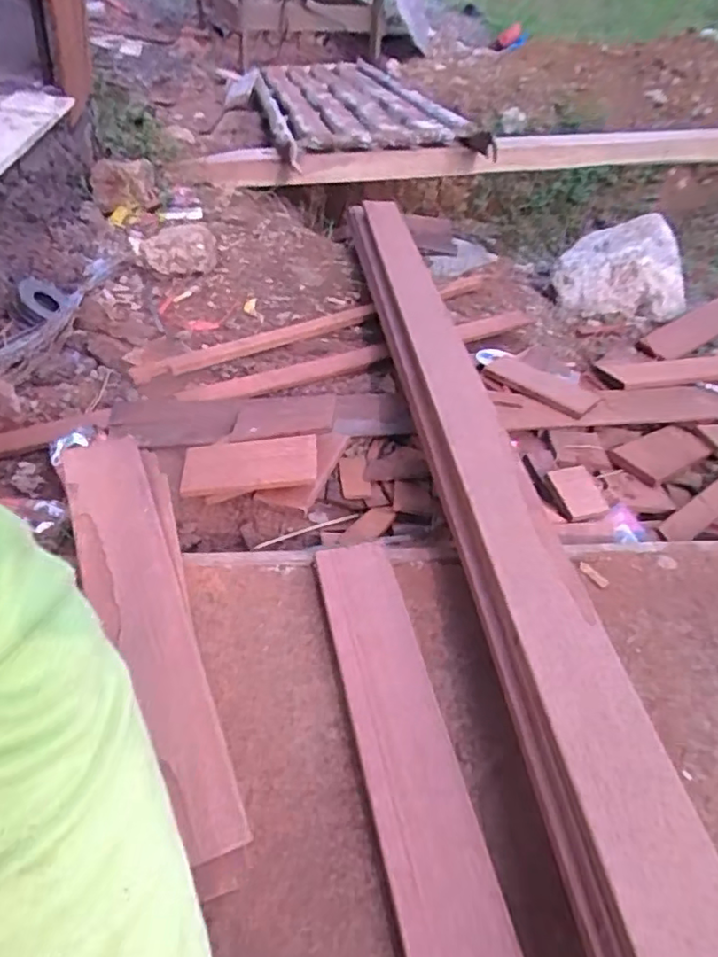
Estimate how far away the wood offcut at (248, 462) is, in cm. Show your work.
Edges: (181, 474), (317, 461)
Real span ≈ 15.0 cm
Apparent span = √((317 − 181)² + (474 − 461)²) = 137 px
Focal length ≈ 600 px
Depth = focal length × real span ÷ apparent span = 600 × 15.0 ÷ 137 = 65.7 cm
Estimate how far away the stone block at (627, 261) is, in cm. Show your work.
Edges: (550, 276), (684, 276)
Real span ≈ 23.7 cm
Apparent span = 684 − 550 = 134 px
Depth = focal length × real span ÷ apparent span = 600 × 23.7 ÷ 134 = 106.1 cm
